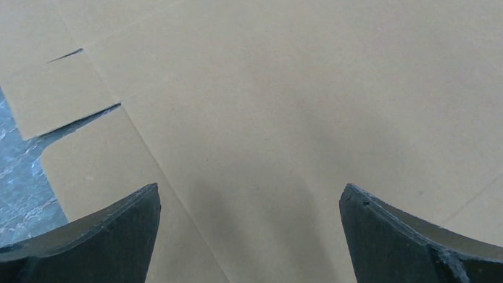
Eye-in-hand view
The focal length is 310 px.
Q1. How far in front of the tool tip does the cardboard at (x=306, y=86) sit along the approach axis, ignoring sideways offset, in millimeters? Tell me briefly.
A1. Estimated 96 mm.

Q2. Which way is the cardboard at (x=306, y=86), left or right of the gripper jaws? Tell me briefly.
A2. Right, judging by the image.

